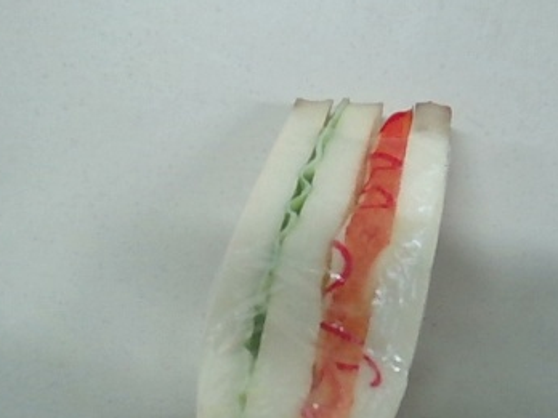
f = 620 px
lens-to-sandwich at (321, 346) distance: 12.8 cm
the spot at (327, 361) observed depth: 12.6 cm
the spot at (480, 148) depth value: 20.3 cm
